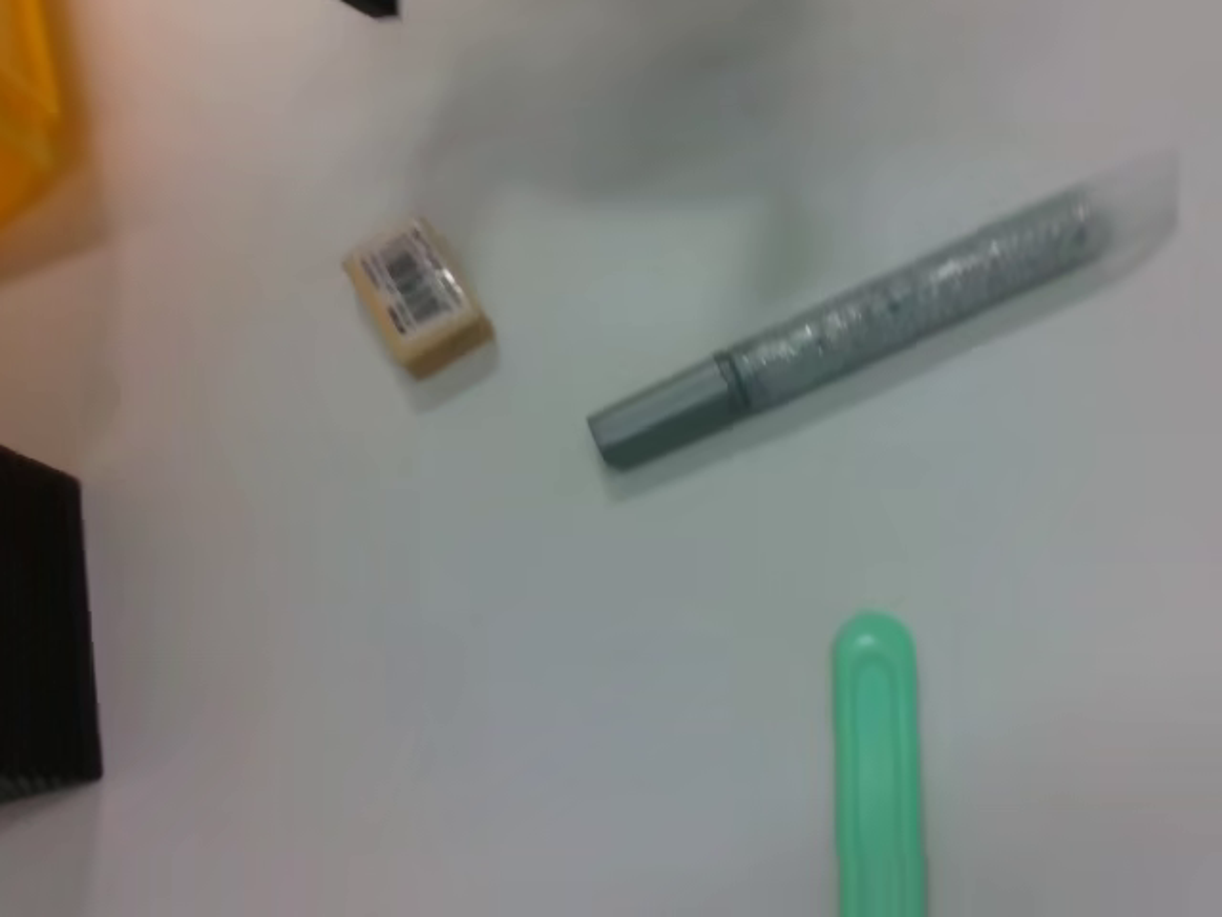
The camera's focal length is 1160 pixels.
- How much is the width of the eraser at [430, 319] in metres? Round it. Number only.
= 0.02
- Estimate the distance from the camera to the eraser at [430, 319]. (Unit: metres) Round it. Number only.
= 0.26
- Let me know the length of the eraser at [430, 319]. (Unit: metres) Round it. Number only.
= 0.03
